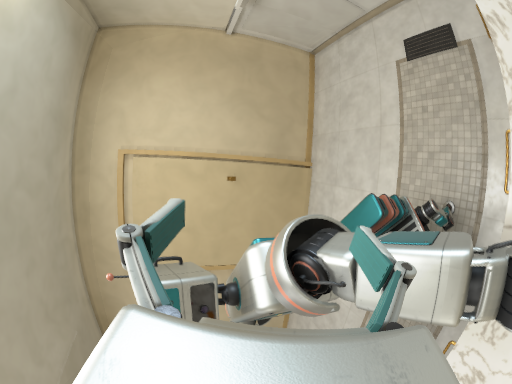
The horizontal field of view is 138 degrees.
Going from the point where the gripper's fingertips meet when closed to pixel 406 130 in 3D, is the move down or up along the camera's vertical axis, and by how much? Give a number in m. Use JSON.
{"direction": "up", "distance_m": 0.512}

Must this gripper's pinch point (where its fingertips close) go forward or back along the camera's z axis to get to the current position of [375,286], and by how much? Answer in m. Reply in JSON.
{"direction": "back", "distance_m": 0.051}

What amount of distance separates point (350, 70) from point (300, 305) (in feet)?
7.849

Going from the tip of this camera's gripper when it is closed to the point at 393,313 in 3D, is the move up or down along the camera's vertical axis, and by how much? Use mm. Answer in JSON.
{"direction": "down", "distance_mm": 31}

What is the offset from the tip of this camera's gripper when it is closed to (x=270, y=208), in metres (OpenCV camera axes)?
(0.163, 0.172, 2.396)

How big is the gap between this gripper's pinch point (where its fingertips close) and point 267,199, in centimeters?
237.1

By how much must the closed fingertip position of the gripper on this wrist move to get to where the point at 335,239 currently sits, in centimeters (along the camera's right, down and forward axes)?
(12.6, 5.4, 17.6)

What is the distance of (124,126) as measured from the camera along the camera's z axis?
195.3cm

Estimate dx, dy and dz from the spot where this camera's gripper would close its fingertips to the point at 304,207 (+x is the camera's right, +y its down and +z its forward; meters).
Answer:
(0.621, 0.174, 2.548)

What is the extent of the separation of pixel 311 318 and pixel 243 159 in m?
2.249

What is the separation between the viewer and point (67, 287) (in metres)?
1.519

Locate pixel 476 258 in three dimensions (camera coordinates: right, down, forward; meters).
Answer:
(0.238, 0.072, 0.131)

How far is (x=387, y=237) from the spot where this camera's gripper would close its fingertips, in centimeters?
21.5

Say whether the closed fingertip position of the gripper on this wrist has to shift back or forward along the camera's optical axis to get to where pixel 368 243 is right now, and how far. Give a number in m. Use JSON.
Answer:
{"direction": "back", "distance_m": 0.029}

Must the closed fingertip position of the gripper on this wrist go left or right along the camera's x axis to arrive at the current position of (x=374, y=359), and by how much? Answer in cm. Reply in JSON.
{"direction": "right", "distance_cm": 1.7}

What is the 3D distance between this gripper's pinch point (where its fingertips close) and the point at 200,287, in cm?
37.2

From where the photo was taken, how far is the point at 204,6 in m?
1.604

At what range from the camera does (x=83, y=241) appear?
193.3cm

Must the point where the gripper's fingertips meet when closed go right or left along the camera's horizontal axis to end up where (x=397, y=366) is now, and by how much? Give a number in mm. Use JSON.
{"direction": "right", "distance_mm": 23}

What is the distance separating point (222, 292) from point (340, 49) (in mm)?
2700
